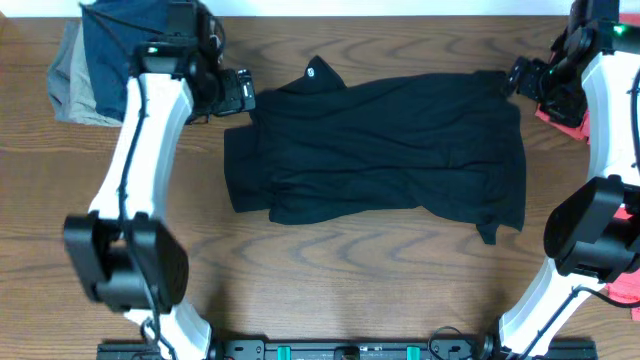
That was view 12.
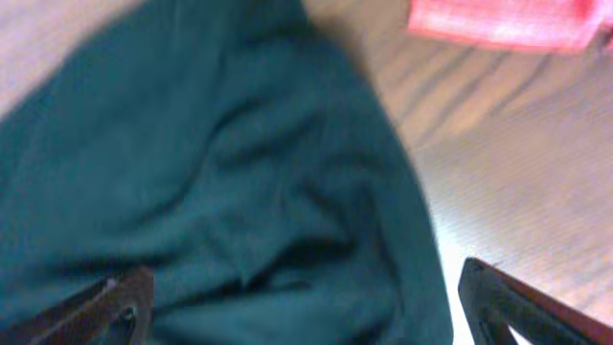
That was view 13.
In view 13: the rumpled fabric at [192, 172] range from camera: 0.259 meters.
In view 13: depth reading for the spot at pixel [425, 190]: 0.237 meters.
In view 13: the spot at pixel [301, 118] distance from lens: 0.235 meters.
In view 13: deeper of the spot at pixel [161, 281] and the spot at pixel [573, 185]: The spot at pixel [161, 281].
